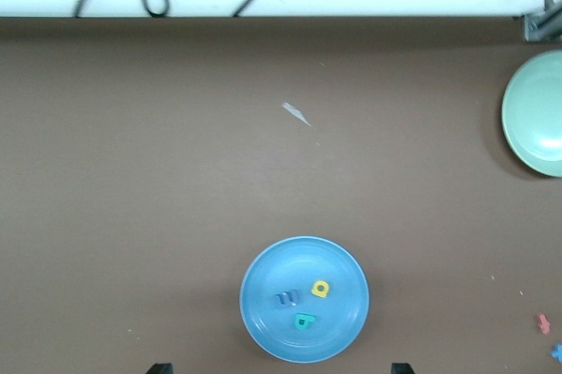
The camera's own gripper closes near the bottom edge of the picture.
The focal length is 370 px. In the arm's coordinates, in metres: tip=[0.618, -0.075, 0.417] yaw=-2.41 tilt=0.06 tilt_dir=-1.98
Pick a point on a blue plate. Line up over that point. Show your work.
Blue plate: at (336, 324)
Spot straight below the gripper: (286, 255)
Error right in the picture: about 0.078 m
Error up in the picture: about -0.111 m
Picture right, in the arm's axes = (cos(yaw), sin(yaw)) = (cos(-2.41), sin(-2.41)) = (-0.744, -0.668)
Picture up, in the arm's axes = (-sin(yaw), cos(yaw)) = (0.668, -0.744)
Move = error right * picture right + error up * picture up = 0.078 * (-0.744, -0.668) + (-0.111) * (0.668, -0.744) = (-0.132, 0.030) m
Goal = tip + move = (0.618, -0.075) + (-0.132, 0.030) = (0.486, -0.045) m
Distance to move = sqrt((-0.132)^2 + 0.030^2) = 0.135 m
Lined up before moving (within 0.02 m)? 0.135 >= 0.02, so no
